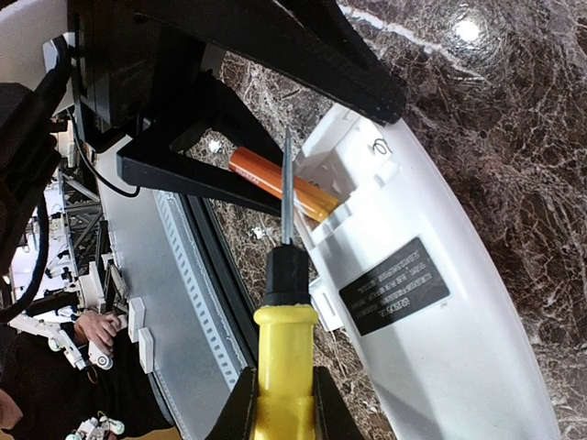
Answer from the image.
Operator: Answer this for the image: the spot at pixel x=236, y=288 closer to the camera than the spot at pixel x=384, y=128?
a) Yes b) No
Robot: b
Operator: Answer this for the image: the spot at pixel x=526, y=255 closer to the camera than the spot at pixel x=48, y=374?
a) No b) Yes
Robot: b
Operator: Answer this for the image: the spot at pixel x=386, y=355 closer to the camera than the spot at pixel x=159, y=373?
a) No b) Yes
Robot: b
Operator: Give me the depth of the spot at pixel x=479, y=41.
a) 4.3in b) 8.4in
Robot: a
